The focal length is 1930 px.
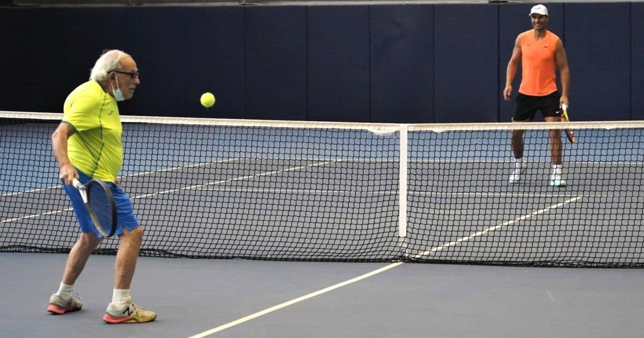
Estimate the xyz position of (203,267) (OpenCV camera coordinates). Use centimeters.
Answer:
(-74, 62, 1211)

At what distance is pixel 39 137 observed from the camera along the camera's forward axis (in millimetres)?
29186

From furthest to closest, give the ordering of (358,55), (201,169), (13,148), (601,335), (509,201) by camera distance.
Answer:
(358,55), (13,148), (201,169), (509,201), (601,335)

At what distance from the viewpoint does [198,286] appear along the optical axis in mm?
11088

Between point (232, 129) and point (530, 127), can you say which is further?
point (232, 129)

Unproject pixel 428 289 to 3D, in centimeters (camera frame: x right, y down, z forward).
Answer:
(59, 67, 1071)

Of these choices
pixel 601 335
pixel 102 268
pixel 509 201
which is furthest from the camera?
pixel 509 201

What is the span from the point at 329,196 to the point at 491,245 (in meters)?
4.55

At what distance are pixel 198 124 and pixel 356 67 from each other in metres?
18.0

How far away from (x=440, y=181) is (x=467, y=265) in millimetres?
7167

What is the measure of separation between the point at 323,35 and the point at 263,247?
1861 centimetres

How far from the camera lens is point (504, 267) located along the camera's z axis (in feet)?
38.9

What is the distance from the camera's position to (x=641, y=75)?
2965 cm

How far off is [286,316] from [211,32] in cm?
2308

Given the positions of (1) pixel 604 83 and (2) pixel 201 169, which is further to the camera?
(1) pixel 604 83

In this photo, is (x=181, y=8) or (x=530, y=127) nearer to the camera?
(x=530, y=127)

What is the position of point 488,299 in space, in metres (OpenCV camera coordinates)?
(0.88, 0.70, 10.26)

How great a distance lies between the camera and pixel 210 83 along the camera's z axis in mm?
32805

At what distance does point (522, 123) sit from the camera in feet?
42.4

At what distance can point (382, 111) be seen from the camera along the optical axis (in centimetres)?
3163

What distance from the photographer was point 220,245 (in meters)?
13.4

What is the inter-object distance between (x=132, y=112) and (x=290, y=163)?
1206cm

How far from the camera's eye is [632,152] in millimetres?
24403
